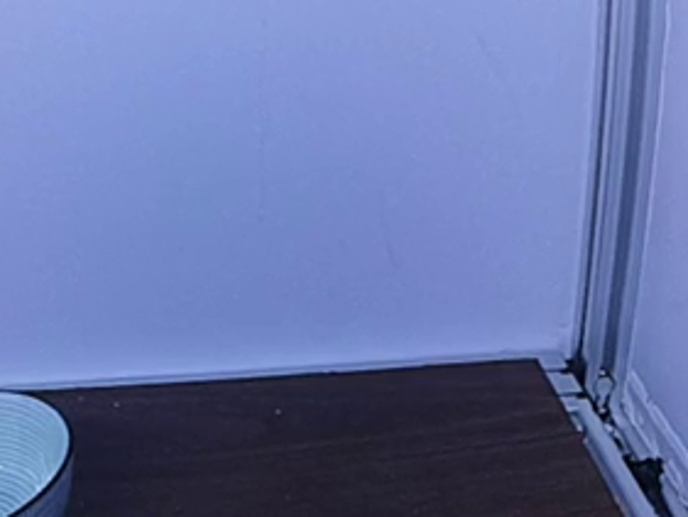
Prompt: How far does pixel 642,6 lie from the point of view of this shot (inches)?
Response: Pixel 642,6 sits about 16.4 inches away.

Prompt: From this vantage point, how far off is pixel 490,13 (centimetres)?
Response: Somewhere near 44.3 centimetres.

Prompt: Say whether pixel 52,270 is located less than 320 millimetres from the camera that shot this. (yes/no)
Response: No

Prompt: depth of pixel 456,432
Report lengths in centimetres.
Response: 42.7 centimetres from the camera.

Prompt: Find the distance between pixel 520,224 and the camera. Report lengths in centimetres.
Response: Pixel 520,224 sits about 49.2 centimetres away.

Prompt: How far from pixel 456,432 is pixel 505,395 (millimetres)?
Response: They're about 47 millimetres apart.

